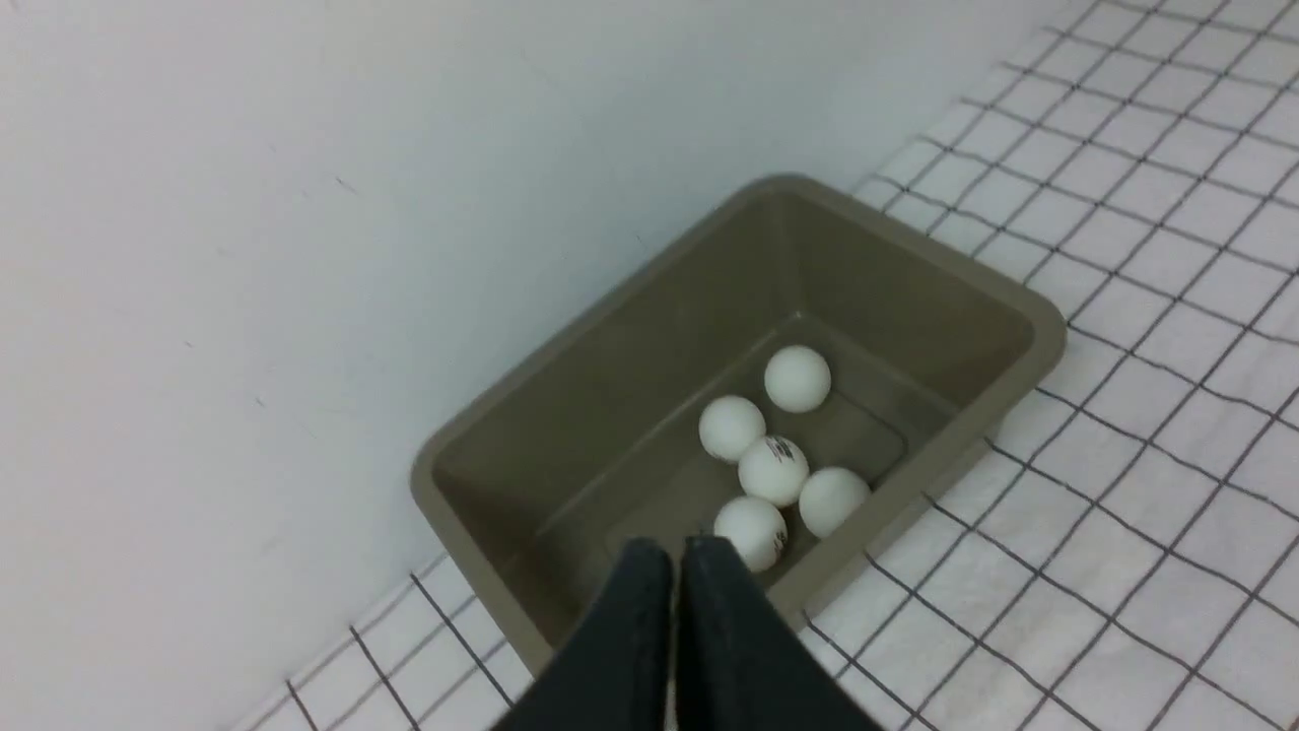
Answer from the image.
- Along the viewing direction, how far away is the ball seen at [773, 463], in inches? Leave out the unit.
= 19.8
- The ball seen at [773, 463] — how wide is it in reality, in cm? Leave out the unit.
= 3.7
